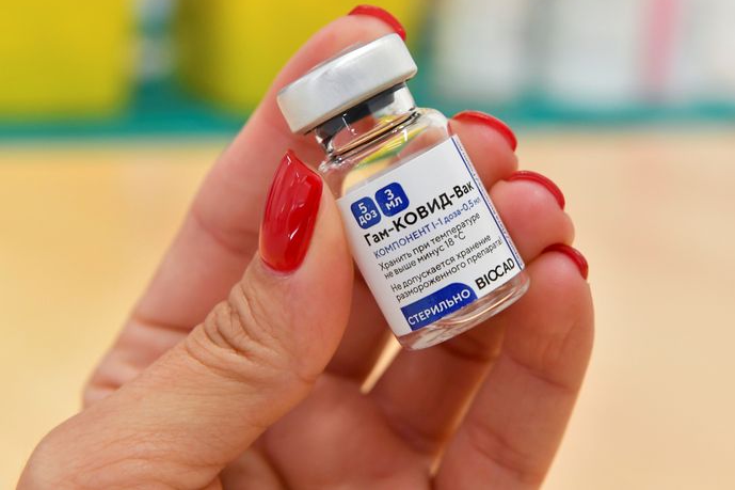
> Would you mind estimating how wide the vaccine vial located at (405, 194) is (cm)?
My estimate is 2.4 cm.
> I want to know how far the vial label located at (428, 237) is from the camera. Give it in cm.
The camera is 21.0 cm from the vial label located at (428, 237).
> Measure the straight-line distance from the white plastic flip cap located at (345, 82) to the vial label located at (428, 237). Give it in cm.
approx 2.3 cm
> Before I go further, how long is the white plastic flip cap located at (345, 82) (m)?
Around 0.019 m, longest side.
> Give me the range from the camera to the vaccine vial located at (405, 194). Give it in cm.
It's roughly 20.9 cm from the lens.
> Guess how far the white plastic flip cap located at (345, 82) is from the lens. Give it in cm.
I'd estimate 20.7 cm.
